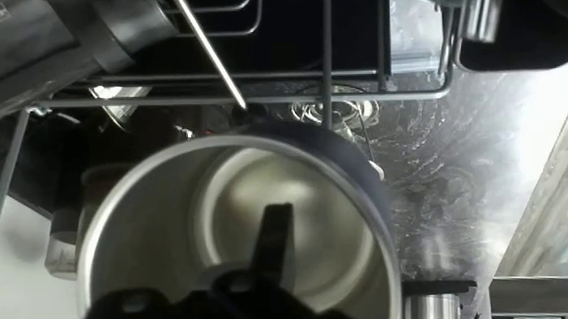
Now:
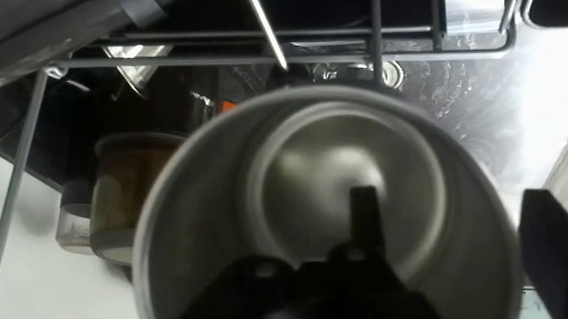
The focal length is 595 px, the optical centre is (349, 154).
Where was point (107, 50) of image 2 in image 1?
[91, 90]
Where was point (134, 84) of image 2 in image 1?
[117, 119]
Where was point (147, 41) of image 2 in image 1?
[124, 83]
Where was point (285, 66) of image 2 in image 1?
[244, 106]
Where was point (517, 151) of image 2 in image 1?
[494, 180]
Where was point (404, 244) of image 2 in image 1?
[337, 270]
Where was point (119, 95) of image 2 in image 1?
[105, 127]
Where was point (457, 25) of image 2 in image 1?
[424, 62]
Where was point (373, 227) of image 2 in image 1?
[281, 251]
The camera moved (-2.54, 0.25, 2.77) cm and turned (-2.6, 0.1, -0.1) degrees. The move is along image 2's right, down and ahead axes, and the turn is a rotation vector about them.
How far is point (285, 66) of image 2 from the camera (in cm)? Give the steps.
Same point in image 1: (244, 106)
Lens distortion: small
Corrected for the turn = (244, 106) rotated by (2.6, -0.1, 0.1) degrees = (243, 79)
Parallax in x = 243 − 285 = -42 px
Pixels from centre = 243 − 349 = -106 px
Depth = (focal length × move right − pixels from centre × move ahead) ÷ parallax = (595 × (-2.54) − (-106) × 2.77) ÷ (-42) = (-1511.3 − (-293.62)) ÷ (-42) = -1217.68 ÷ (-42) = 29.0 cm
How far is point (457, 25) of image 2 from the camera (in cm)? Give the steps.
Same point in image 1: (424, 62)
Lens distortion: small
Corrected for the turn = (424, 62) rotated by (2.6, -0.1, 0.1) degrees = (424, 34)
Parallax in x = 424 − 457 = -33 px
Pixels from centre = 424 − 349 = 75 px
Depth = (focal length × move right − pixels from centre × move ahead) ÷ parallax = (595 × (-2.54) − 75 × 2.77) ÷ (-33) = (-1511.3 − 207.75) ÷ (-33) = -1719.05 ÷ (-33) = 52.1 cm
